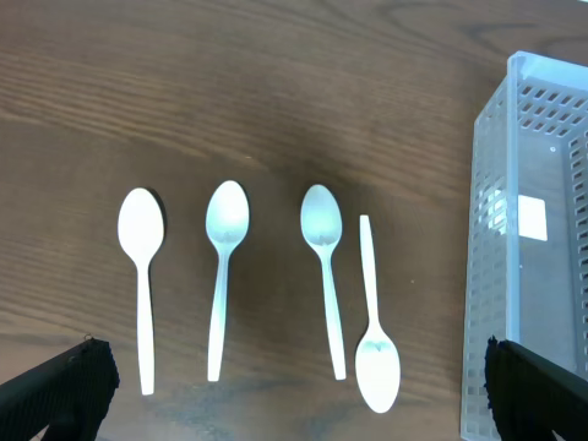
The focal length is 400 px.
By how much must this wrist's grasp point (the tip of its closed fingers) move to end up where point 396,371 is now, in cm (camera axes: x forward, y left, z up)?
(22.7, -8.4, -8.9)

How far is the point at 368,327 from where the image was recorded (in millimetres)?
337

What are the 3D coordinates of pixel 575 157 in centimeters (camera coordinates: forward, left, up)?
(41.0, -29.3, 6.6)

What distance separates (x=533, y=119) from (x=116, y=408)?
0.471 metres

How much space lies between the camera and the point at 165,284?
333mm

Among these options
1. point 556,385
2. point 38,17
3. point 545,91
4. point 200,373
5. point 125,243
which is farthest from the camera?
point 38,17

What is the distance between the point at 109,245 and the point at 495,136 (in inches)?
14.15

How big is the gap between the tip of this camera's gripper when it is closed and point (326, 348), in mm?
246

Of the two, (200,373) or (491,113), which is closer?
(200,373)

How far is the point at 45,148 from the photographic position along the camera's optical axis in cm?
36.7

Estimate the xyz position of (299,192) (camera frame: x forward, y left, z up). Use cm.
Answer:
(37.8, -0.5, 2.6)

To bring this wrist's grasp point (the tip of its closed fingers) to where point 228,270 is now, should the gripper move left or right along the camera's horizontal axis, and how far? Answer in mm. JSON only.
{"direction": "left", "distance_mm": 56}

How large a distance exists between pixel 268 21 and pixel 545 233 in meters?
0.373

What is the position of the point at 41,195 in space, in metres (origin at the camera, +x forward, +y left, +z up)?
(0.350, 0.224, 0.022)

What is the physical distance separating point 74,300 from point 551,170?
476 millimetres

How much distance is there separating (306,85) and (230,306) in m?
0.246

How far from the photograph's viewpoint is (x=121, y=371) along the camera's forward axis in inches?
12.05

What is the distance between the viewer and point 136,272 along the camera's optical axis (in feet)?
1.098

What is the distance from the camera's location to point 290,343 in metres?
0.327

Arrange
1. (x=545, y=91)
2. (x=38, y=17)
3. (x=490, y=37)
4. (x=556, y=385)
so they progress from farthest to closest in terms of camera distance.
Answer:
(x=490, y=37) → (x=38, y=17) → (x=545, y=91) → (x=556, y=385)

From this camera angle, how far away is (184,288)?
0.334 meters

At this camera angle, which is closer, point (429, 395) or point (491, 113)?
point (429, 395)

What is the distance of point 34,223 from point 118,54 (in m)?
0.196

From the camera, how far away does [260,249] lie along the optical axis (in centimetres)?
35.4

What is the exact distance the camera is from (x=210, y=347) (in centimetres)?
31.9

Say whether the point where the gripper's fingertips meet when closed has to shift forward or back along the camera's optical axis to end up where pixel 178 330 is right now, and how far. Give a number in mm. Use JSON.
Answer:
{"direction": "forward", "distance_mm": 226}
